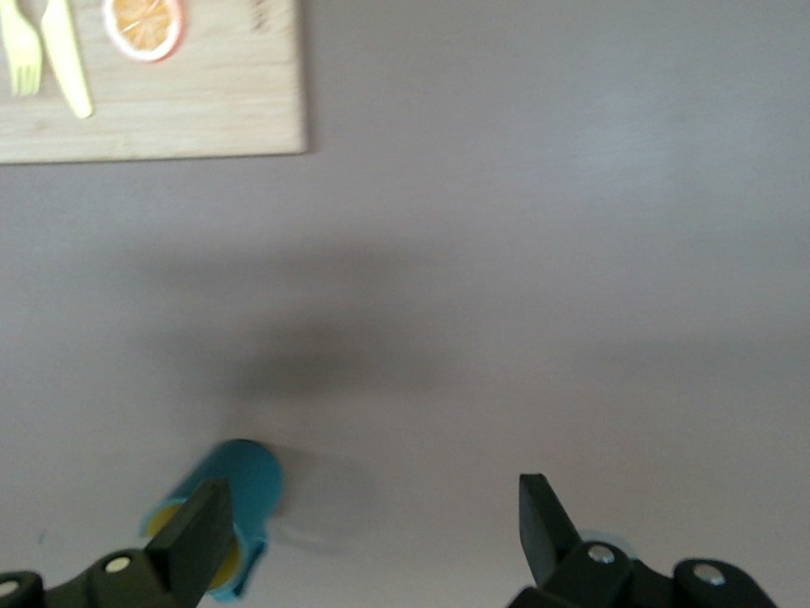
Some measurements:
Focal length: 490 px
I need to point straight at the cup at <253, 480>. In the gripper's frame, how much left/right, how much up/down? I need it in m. 0.110 metres left, then 0.105 metres down
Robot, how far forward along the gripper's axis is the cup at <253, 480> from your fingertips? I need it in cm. 21.6 centimetres
